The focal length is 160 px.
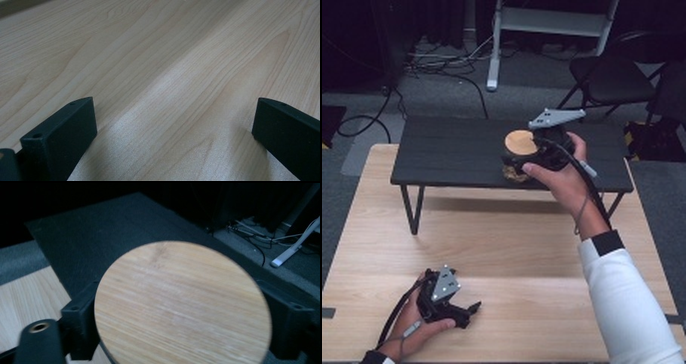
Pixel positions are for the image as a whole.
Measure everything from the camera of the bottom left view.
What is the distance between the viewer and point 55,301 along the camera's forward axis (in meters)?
0.42

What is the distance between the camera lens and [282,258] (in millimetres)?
1561

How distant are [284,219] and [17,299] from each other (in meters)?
2.32

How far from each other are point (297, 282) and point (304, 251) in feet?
1.80

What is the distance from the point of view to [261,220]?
2.00 meters

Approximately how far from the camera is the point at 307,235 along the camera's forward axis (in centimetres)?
147.1

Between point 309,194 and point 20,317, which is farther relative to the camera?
point 309,194

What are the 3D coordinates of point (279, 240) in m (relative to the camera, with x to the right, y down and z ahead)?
(1.337, -0.365, 1.816)

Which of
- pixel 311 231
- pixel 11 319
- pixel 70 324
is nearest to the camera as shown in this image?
pixel 70 324

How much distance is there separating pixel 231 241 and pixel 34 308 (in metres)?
1.76

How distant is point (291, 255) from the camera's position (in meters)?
1.65

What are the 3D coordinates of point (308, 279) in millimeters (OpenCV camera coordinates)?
(1325, 59, 1452)

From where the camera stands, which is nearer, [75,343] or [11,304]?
[75,343]

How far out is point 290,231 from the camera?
1.77 meters

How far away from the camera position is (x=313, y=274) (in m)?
1.50

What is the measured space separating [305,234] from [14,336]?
6.707 feet

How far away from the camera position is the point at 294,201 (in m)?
1.65
